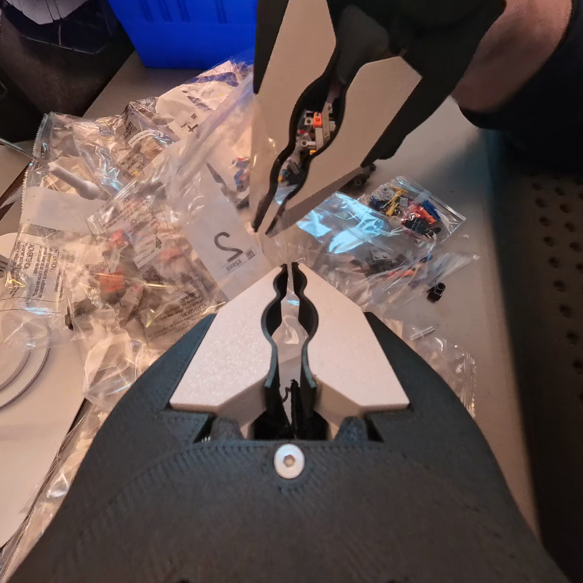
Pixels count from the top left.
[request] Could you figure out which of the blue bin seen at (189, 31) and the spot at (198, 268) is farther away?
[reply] the blue bin seen at (189, 31)
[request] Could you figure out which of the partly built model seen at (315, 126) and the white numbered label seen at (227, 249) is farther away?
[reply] the partly built model
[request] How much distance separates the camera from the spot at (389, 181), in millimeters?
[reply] 270 mm
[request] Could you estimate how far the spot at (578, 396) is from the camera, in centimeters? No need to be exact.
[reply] 17 cm
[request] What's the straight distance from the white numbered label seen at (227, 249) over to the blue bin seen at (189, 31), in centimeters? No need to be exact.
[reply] 35 cm
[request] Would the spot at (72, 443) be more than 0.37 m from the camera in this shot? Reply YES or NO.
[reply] NO
